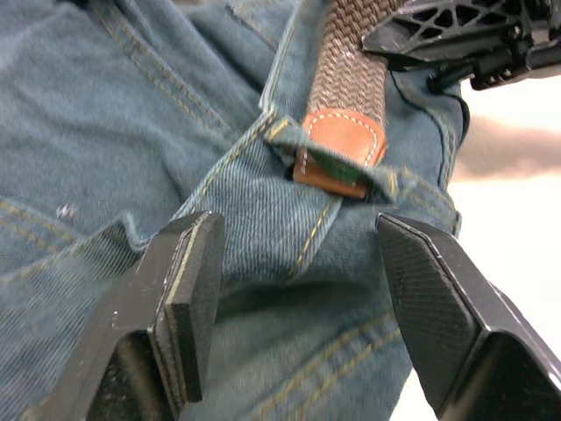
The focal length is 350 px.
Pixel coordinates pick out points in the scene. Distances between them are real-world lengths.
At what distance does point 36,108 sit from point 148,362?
147 millimetres

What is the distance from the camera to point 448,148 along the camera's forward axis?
16.3cm

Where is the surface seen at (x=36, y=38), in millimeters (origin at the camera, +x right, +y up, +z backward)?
(-125, 89, -176)

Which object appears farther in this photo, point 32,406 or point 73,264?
point 73,264

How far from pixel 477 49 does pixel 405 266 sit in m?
0.129

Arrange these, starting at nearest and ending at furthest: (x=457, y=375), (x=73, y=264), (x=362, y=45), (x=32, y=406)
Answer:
(x=457, y=375) → (x=32, y=406) → (x=73, y=264) → (x=362, y=45)

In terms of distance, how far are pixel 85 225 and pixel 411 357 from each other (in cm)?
11.5

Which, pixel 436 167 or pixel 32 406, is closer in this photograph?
pixel 32 406

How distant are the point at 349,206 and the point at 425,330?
52mm

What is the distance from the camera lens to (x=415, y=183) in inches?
5.07

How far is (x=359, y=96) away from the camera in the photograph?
0.138 metres

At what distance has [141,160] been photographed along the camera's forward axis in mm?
147

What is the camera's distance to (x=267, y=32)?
0.627 ft

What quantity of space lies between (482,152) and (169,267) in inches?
8.70

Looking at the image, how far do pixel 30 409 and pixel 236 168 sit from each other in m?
0.084

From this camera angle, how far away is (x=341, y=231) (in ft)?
0.349

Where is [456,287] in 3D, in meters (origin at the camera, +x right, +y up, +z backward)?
(0.032, -0.014, -0.062)

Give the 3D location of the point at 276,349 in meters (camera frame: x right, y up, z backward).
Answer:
(-0.001, -0.045, -0.112)

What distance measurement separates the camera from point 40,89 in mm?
159

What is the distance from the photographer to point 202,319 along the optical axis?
68 mm

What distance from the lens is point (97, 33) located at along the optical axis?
182 millimetres

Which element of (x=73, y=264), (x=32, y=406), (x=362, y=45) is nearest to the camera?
(x=32, y=406)

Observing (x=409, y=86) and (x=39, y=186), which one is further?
(x=409, y=86)
